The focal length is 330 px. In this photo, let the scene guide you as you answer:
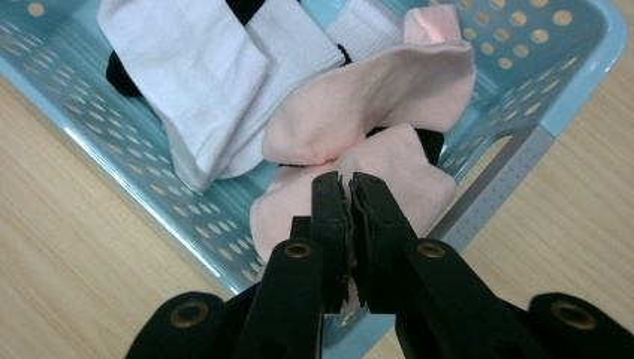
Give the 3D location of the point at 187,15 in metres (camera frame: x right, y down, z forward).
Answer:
(-0.087, -0.112, 0.219)

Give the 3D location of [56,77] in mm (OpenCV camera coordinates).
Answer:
(-145, -58, 180)

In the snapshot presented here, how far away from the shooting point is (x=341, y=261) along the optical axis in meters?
0.081

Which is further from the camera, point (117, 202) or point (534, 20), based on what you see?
point (117, 202)

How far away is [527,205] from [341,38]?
17.3 cm

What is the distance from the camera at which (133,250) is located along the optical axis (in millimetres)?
221

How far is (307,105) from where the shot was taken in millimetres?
142

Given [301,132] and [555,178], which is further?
[555,178]

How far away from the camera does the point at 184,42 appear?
0.215 m

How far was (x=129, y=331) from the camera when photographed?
21.7 centimetres

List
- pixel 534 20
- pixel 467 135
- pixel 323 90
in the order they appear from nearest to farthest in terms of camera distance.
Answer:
pixel 323 90, pixel 534 20, pixel 467 135

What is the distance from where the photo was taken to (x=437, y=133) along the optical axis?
7.89 inches

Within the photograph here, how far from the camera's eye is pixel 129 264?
0.220 meters

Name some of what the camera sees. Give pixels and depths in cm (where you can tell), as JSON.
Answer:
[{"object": "pink sock", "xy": [404, 160]}, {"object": "light blue perforated basket", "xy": [597, 45], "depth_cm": 14.6}]

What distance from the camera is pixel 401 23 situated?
22.4 cm

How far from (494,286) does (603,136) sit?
13.1 cm

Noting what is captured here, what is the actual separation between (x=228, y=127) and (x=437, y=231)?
0.429 feet

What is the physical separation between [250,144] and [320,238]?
141 mm
